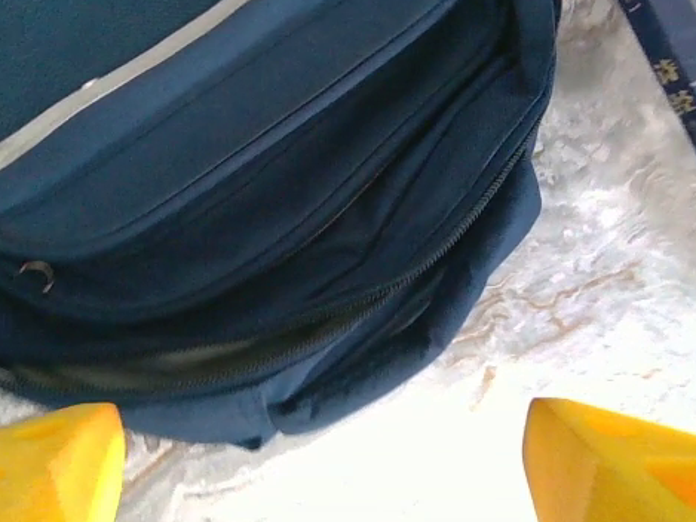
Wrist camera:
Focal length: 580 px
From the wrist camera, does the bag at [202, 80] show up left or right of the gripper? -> left
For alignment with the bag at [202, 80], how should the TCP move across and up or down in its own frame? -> 44 millimetres left and 24 millimetres up
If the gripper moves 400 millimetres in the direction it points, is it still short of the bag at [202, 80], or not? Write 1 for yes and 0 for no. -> 0
